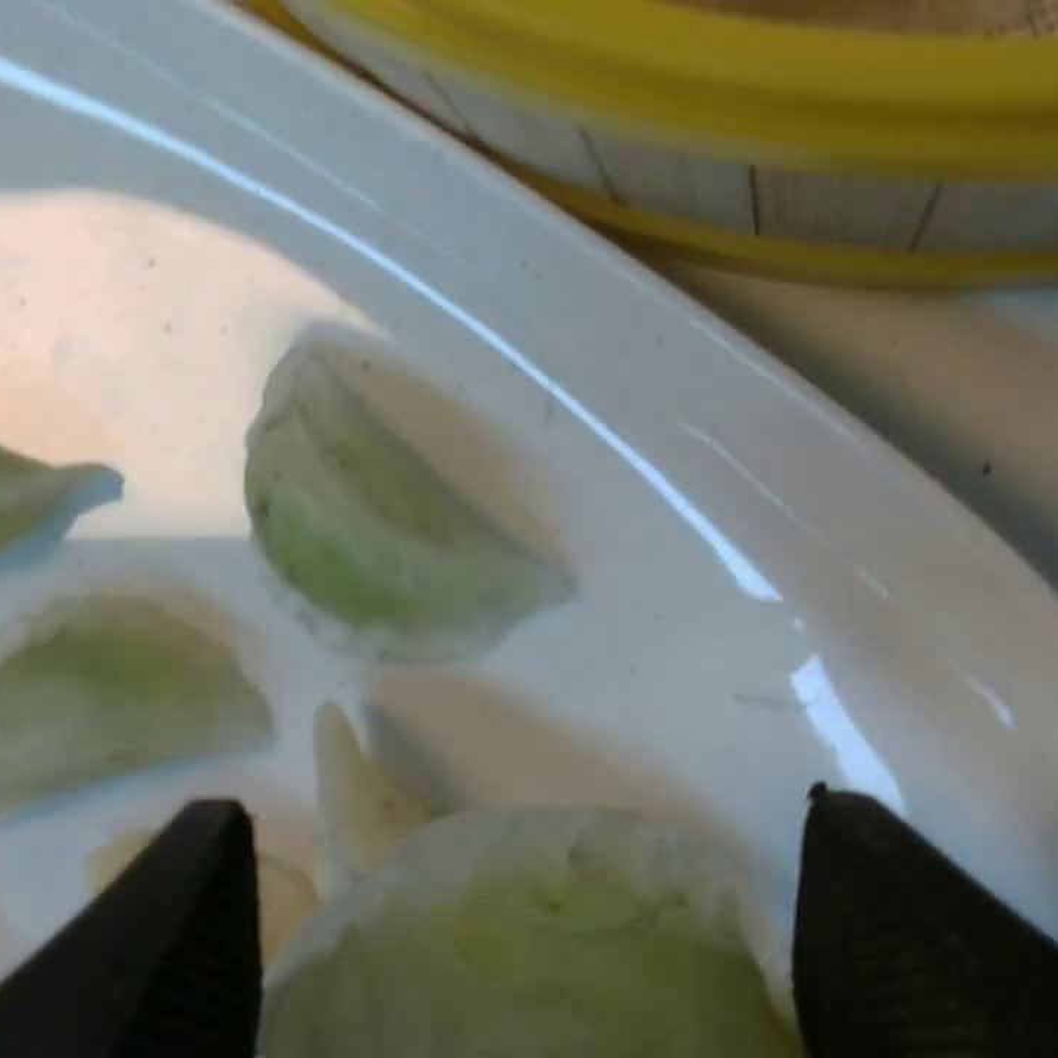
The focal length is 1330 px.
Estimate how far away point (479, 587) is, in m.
0.179
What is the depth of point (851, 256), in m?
0.169
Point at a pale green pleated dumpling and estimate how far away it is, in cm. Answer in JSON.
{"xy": [418, 582], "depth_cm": 17.9}
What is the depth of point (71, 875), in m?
0.198
